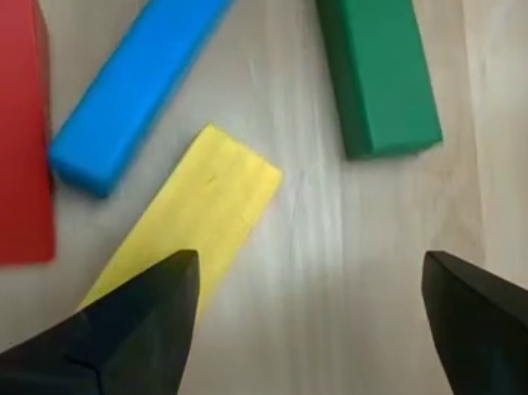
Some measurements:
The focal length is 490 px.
1. For the blue bar seen at (158,49) and the yellow block seen at (188,206), which is farther from the gripper's fingertips?
blue bar
2. What horizontal direction, left or right, takes the green bar seen at (373,36) to the blue bar seen at (158,49) in this picture?
left
3. vertically in the picture, does the yellow block seen at (188,206) go down or up to reach the green bar seen at (373,36)?
up
